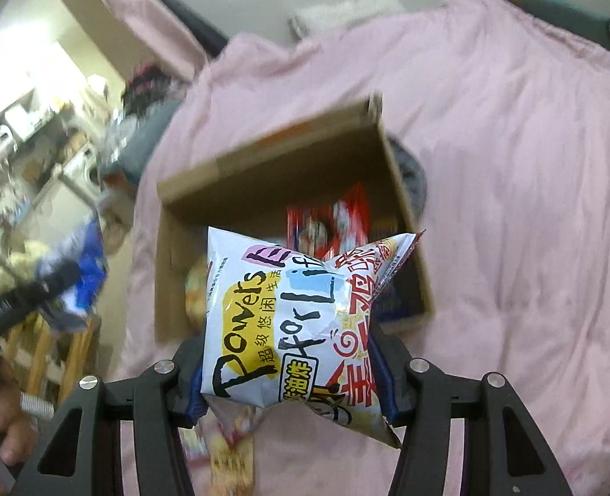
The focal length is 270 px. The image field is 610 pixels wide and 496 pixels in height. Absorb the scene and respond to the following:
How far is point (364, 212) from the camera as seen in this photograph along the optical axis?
0.825 feet

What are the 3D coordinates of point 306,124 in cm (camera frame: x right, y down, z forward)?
(0.4, -20.0, 41.5)

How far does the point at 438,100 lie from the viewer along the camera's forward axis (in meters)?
0.419

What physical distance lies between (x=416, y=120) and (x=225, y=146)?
0.447m

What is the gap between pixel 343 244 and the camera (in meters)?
0.244

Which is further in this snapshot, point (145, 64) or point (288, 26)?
point (288, 26)

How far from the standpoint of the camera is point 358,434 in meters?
0.209

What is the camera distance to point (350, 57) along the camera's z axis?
716mm

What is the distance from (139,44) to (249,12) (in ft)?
2.405

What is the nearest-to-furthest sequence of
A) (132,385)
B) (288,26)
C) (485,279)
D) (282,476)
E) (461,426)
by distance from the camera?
(132,385) → (461,426) → (282,476) → (485,279) → (288,26)

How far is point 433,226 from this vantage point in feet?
0.994

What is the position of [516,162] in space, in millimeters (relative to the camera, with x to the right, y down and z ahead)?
(295, -116, 281)

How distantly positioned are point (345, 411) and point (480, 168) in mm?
360

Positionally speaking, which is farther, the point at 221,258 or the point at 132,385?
the point at 221,258

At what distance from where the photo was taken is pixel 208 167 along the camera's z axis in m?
0.438

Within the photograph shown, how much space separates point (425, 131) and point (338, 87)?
0.342m

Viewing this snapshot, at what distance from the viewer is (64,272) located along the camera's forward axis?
14.9 cm

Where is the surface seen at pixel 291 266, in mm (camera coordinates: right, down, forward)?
(-5, 6, 93)

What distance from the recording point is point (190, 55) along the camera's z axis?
867 millimetres

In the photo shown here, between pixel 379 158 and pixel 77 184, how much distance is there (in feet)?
9.525

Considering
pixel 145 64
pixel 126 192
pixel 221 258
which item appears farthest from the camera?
pixel 145 64

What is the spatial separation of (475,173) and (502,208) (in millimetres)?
68
